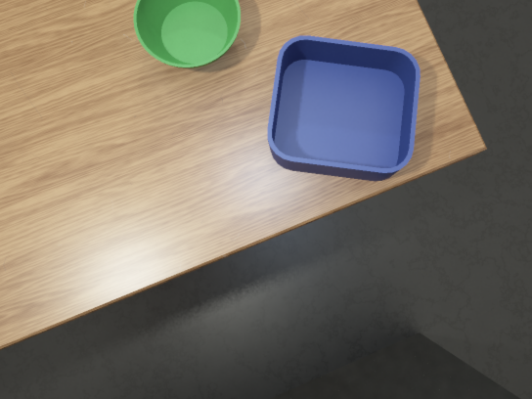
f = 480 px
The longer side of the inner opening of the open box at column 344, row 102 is 0.11 meters.
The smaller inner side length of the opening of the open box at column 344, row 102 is 0.10 meters.
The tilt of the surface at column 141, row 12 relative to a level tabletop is 70°.
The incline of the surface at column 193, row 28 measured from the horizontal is 0°.
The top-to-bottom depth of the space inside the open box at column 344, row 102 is 0.04 meters.
